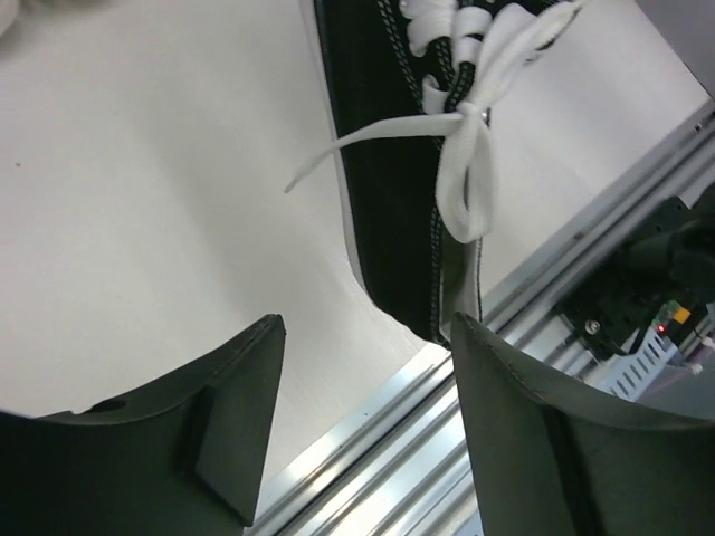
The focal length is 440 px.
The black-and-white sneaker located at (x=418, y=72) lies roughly 10.0 cm from the fingertips.
